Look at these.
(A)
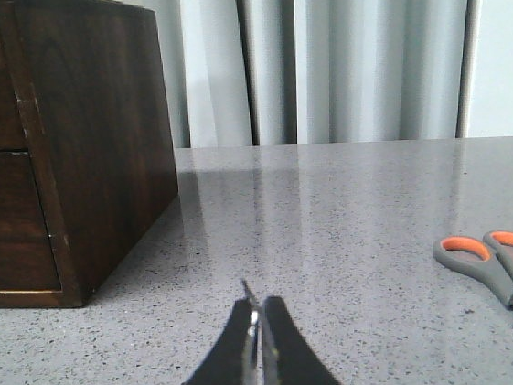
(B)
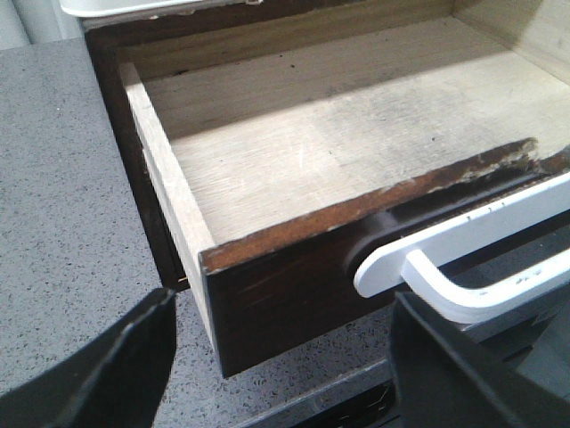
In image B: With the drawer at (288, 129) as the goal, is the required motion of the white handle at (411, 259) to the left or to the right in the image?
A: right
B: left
B: left
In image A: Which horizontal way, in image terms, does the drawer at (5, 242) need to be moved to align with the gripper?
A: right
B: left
A: right
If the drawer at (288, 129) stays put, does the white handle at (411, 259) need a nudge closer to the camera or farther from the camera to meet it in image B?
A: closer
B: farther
B: farther
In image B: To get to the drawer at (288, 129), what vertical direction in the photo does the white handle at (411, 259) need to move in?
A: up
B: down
A: up
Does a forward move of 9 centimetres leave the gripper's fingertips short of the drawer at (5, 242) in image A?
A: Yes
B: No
A: Yes
